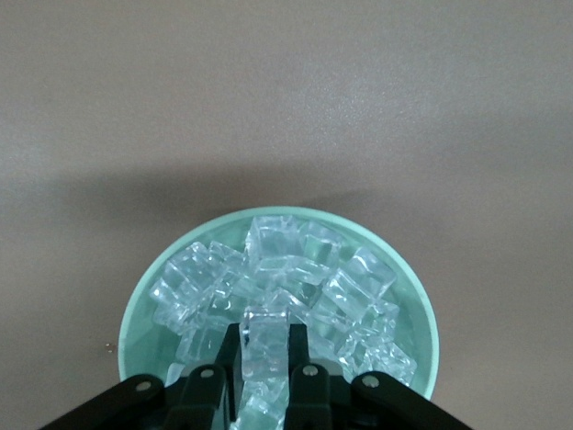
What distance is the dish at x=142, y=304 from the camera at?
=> It's about 15.0 centimeters away.
